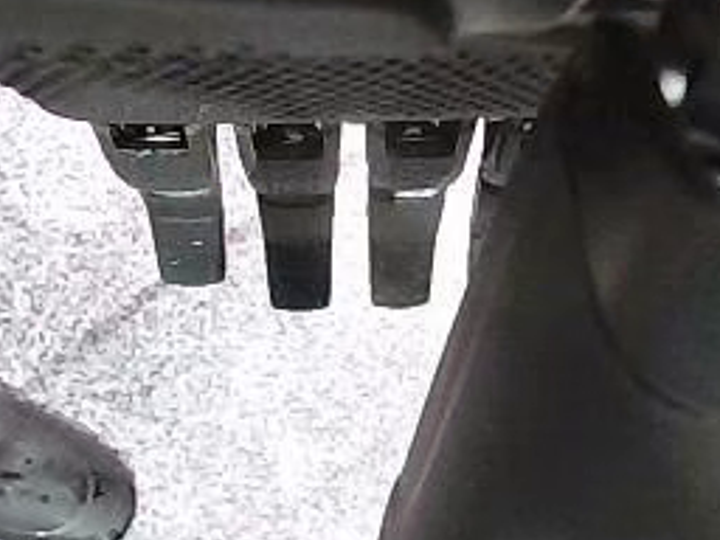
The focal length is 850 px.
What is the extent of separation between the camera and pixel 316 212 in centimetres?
17.5

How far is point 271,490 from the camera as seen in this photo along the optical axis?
515 mm

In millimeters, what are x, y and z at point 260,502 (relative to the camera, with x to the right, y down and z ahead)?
(-61, 143, 512)

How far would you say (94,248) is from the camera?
1.647 feet

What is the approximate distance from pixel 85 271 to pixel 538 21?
46.9 cm

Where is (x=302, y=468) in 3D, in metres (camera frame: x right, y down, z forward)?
(-0.036, 0.124, 0.524)

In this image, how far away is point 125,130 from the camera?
0.13 meters

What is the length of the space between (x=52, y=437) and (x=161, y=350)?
3.20 inches

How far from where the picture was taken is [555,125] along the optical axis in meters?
0.06

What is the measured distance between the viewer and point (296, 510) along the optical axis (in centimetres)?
51.9

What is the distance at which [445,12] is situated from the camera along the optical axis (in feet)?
0.20

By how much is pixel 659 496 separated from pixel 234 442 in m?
0.47

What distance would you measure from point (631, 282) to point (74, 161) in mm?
490

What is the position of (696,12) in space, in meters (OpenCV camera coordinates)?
(0.021, -0.016, 0.056)

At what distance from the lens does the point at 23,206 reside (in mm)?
492

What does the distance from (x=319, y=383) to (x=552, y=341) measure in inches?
19.04

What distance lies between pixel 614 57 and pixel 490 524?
35 millimetres

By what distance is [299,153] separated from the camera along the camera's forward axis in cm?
15.1
